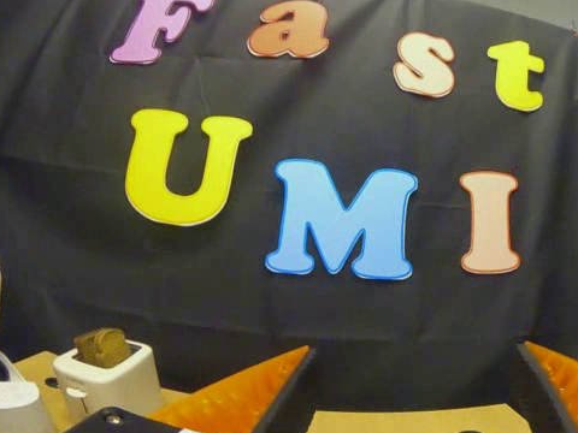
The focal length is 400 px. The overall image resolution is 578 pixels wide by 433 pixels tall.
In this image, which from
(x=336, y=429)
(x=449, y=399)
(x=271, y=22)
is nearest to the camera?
(x=336, y=429)

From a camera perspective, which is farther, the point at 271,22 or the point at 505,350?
the point at 271,22

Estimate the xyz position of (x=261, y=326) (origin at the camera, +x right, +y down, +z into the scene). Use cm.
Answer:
(-7.8, 29.5, 90.2)

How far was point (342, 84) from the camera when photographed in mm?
1008

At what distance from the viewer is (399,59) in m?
1.025

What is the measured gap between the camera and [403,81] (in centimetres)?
100.6

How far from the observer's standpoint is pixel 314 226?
3.065 feet

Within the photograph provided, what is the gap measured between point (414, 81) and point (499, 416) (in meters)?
1.009

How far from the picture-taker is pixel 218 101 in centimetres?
98.7

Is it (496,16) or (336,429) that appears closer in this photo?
(336,429)

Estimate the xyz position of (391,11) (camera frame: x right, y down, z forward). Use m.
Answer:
(0.289, -0.760, 1.075)

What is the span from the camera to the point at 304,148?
97.1 centimetres

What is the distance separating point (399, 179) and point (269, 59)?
0.529 meters

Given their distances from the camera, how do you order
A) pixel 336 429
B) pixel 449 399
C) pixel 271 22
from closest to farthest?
pixel 336 429, pixel 449 399, pixel 271 22

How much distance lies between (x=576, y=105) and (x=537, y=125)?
19.5 centimetres

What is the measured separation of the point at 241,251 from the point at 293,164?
10.78 inches

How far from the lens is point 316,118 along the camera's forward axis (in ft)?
3.236

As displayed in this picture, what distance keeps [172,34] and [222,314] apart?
0.864 metres

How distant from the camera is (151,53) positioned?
3.204 ft

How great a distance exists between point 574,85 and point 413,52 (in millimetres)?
589

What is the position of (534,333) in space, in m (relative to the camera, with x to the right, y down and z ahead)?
(0.616, 0.375, 0.837)

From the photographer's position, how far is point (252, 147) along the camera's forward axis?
97.2 cm
